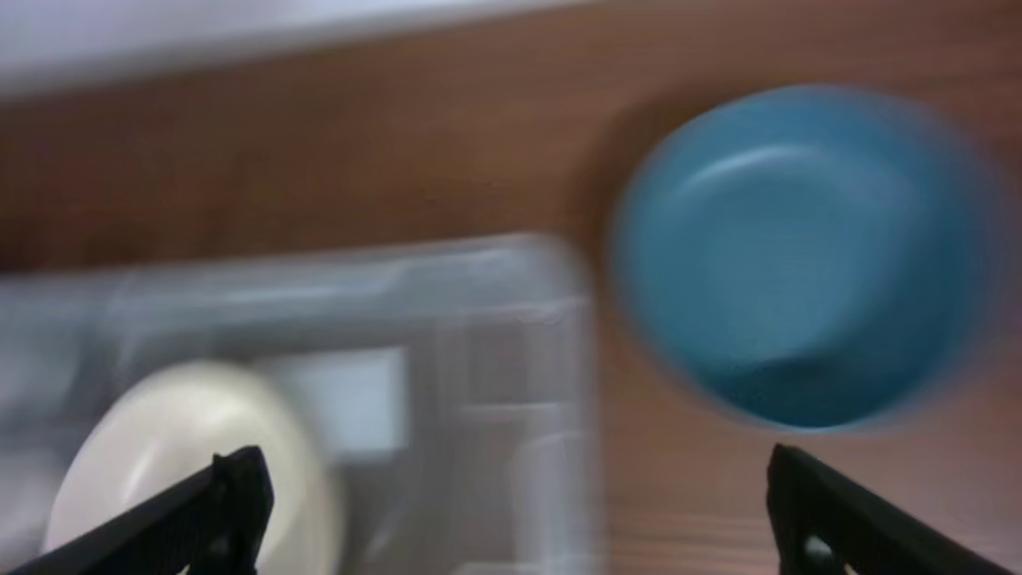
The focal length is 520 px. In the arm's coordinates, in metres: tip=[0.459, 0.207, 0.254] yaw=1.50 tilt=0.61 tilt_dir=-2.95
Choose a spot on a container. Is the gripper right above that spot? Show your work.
Container: pixel (527, 320)
Going straight down, the gripper lands at: (577, 397)
Offset right in the image ≈ -0.035 m
Offset up in the image ≈ 0.053 m
Image right, in the arm's axes = (cos(yaw), sin(yaw)) = (cos(1.50), sin(1.50)) = (0.071, 0.997)
Image up, in the arm's axes = (-sin(yaw), cos(yaw)) = (-0.997, 0.071)
Move = offset right × image right + offset up × image up = -0.035 × (0.071, 0.997) + 0.053 × (-0.997, 0.071) = (-0.055, -0.031) m
New position = tip + move = (0.459, 0.207) + (-0.055, -0.031) = (0.404, 0.176) m
Distance to move = √((-0.055)² + (-0.031)²) = 0.063 m
Lined up (within 0.02 m)? 0.063 ≥ 0.02, so no
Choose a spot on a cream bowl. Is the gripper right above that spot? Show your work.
Cream bowl: pixel (160, 463)
Going straight down, the gripper lands at: (577, 397)
Offset right in the image ≈ -0.309 m
Offset up in the image ≈ -0.053 m
Image right, in the arm's axes = (cos(yaw), sin(yaw)) = (cos(1.50), sin(1.50)) = (0.071, 0.997)
Image up, in the arm's axes = (-sin(yaw), cos(yaw)) = (-0.997, 0.071)
Move = offset right × image right + offset up × image up = -0.309 × (0.071, 0.997) + (-0.053) × (-0.997, 0.071) = (0.031, -0.312) m
New position = tip + move = (0.459, 0.207) + (0.031, -0.312) = (0.490, -0.105) m
Distance to move = √(0.031² + (-0.312)²) = 0.314 m
Lined up (within 0.02 m)? 0.314 ≥ 0.02, so no
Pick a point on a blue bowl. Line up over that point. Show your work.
Blue bowl: pixel (799, 254)
Going straight down, the gripper lands at: (577, 397)
Offset right in the image ≈ 0.146 m
Offset up in the image ≈ 0.094 m
Image right, in the arm's axes = (cos(yaw), sin(yaw)) = (cos(1.50), sin(1.50)) = (0.071, 0.997)
Image up, in the arm's axes = (-sin(yaw), cos(yaw)) = (-0.997, 0.071)
Move = offset right × image right + offset up × image up = 0.146 × (0.071, 0.997) + 0.094 × (-0.997, 0.071) = (-0.083, 0.152) m
New position = tip + move = (0.459, 0.207) + (-0.083, 0.152) = (0.376, 0.359) m
Distance to move = √((-0.083)² + 0.152²) = 0.173 m
Lined up already (within 0.02 m)? 0.173 ≥ 0.02, so no
